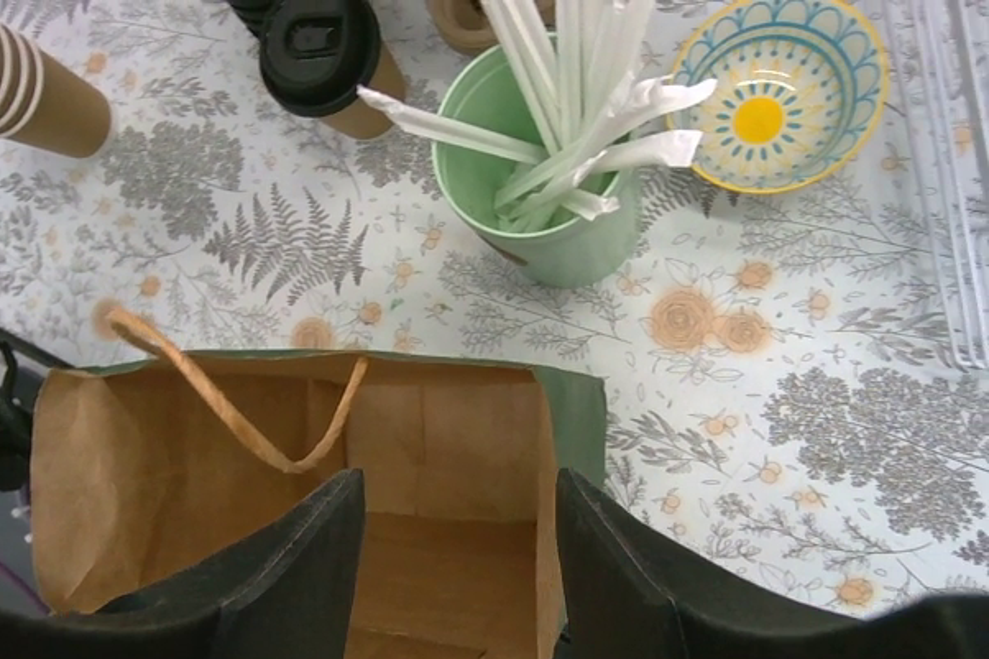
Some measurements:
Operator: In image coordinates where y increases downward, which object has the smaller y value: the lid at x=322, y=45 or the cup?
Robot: The lid
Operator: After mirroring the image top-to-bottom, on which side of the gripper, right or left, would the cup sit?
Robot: Right
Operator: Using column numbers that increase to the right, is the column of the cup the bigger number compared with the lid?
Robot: Yes
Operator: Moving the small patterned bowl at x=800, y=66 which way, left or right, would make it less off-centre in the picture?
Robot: Left
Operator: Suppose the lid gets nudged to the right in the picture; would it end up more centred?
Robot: Yes
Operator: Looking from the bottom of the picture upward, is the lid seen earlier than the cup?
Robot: No
